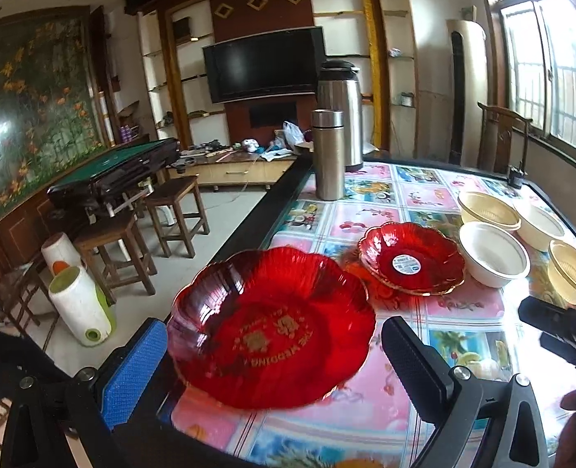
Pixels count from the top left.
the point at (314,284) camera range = 0.30 m
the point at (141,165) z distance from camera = 1.47 m
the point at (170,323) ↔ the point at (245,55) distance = 2.61 m
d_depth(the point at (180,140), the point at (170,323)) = 2.53 m
